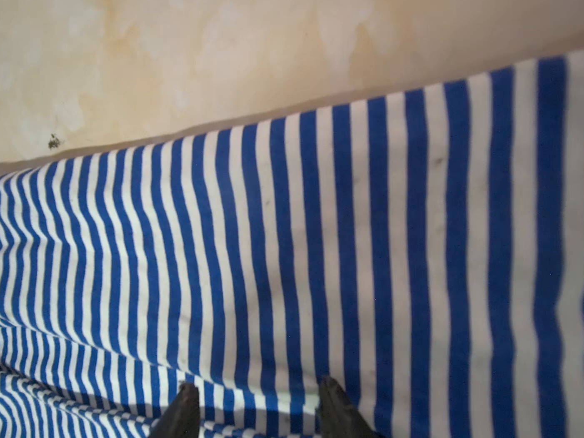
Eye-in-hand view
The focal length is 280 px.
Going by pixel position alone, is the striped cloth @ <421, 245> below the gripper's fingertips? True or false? False
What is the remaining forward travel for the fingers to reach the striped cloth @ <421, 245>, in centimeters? Around 0.8 cm
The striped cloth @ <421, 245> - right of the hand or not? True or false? True
